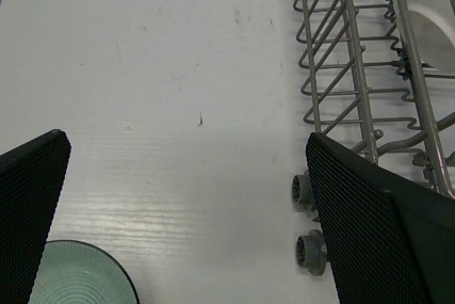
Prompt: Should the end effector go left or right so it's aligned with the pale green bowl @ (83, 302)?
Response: Left

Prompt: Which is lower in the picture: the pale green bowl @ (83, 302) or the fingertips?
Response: The pale green bowl @ (83, 302)

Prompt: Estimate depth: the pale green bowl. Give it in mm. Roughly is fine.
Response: Approx. 318 millimeters

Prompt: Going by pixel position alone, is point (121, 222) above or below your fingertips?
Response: Below

